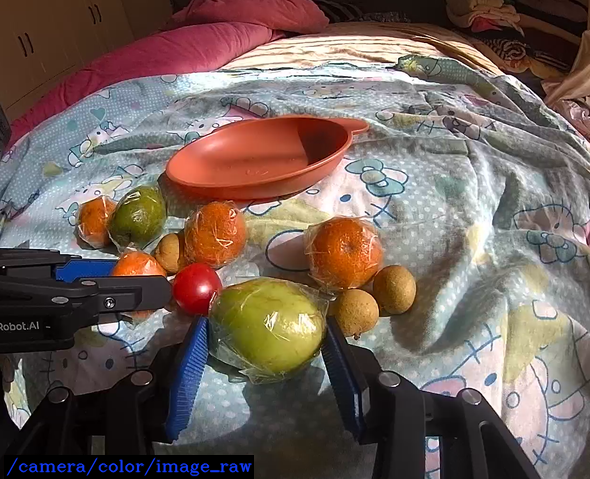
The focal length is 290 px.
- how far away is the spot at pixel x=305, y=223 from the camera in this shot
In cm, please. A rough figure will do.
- roughly 18 centimetres
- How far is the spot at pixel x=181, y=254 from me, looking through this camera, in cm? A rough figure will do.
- roughly 17 centimetres
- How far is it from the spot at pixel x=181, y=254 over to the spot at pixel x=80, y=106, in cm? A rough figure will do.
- roughly 40 centimetres
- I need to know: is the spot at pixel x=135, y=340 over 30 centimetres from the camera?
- no
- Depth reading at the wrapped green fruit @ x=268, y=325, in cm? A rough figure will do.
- roughly 10 centimetres
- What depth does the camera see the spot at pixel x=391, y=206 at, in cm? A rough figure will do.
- roughly 18 centimetres
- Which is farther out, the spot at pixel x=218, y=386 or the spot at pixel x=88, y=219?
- the spot at pixel x=88, y=219
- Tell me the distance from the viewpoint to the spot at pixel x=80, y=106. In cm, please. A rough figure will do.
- roughly 34 centimetres
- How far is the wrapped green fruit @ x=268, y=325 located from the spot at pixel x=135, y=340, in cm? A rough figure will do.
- roughly 9 centimetres
